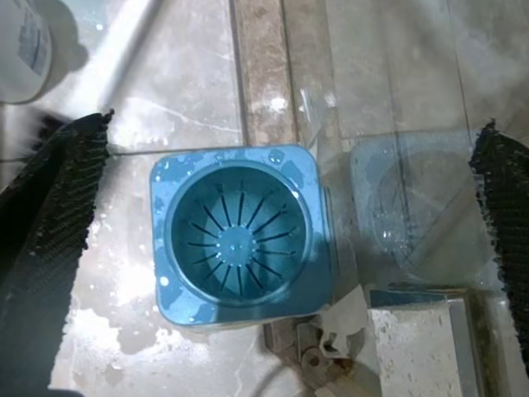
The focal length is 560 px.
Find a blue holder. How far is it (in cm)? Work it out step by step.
Pixel: (244, 271)
Endpoints: (153, 241), (327, 229)
Size in the image = sqrt((327 - 153)^2 + (241 - 229)^2) = 174 px
True size: about 10.1 cm
Distance = focal length * true size / size in the image = 560 * 10.1 / 174 = 32.5 cm
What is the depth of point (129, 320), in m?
0.48
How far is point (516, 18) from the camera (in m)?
0.52
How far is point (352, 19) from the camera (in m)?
0.52
